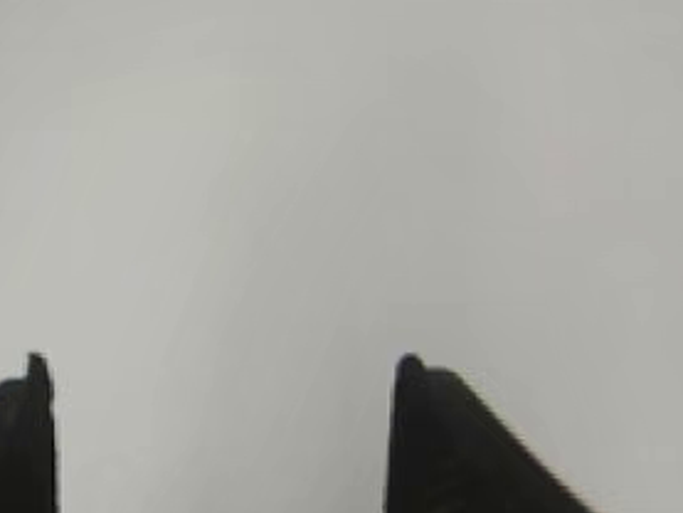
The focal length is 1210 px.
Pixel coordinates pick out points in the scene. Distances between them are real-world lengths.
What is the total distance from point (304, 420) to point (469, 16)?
179 mm

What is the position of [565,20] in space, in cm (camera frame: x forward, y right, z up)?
(46.5, 8.4, 8.9)

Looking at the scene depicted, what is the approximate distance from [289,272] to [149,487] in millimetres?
84

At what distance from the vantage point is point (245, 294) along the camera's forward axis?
38.2cm

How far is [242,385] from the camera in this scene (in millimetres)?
366

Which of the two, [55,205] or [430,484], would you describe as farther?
[55,205]

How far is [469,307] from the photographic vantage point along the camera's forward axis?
0.392 m

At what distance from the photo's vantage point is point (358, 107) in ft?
1.406

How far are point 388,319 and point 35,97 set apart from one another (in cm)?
14.4

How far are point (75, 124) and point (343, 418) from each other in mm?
137

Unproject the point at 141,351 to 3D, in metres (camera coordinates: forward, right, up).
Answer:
(0.367, -0.061, -0.029)

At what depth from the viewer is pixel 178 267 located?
1.259ft

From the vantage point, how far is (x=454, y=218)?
40.9 cm

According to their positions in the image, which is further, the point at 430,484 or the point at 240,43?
the point at 240,43

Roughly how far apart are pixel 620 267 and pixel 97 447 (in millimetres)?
180

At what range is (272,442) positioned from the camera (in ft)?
1.174

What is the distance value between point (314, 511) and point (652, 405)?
111 millimetres

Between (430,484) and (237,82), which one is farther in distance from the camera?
(237,82)

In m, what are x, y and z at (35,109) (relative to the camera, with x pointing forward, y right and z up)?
(0.407, -0.105, 0.050)

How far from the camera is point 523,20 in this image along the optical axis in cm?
46.2

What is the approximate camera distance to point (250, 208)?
39.9cm
